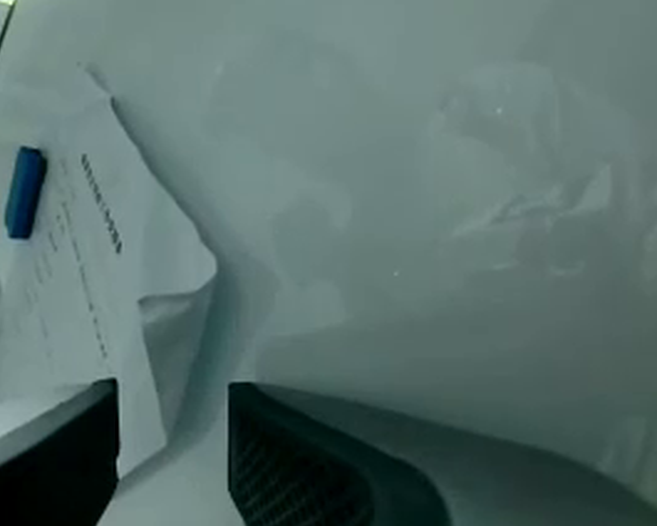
(1) What is the true 3D distance from the paper located at (85, 254) to the surface at (412, 373), in mm? Leave out the unit.
Solution: 178
(2) If I'm looking through this camera, how far away is the paper located at (85, 254), in mm? Leave out the unit.
Solution: 182
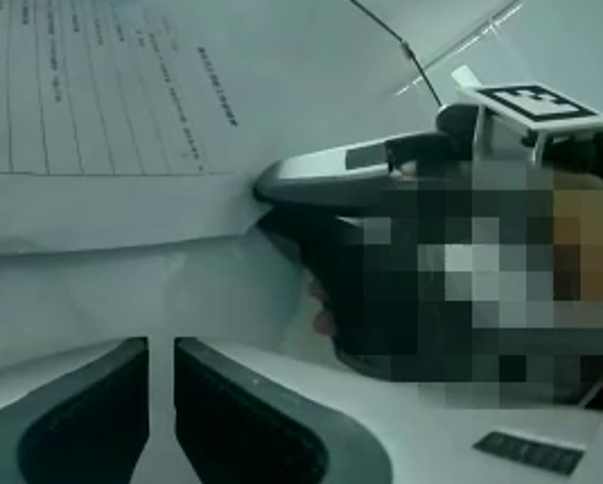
(3) What is the true 3D distance from the sheet located at (3, 73) to the surface at (333, 50), in mm? Leave out the unit.
Solution: 457
(4) If I'm looking through this camera, how far away is the surface at (333, 145), in mm? Leave out the unit.
Solution: 352
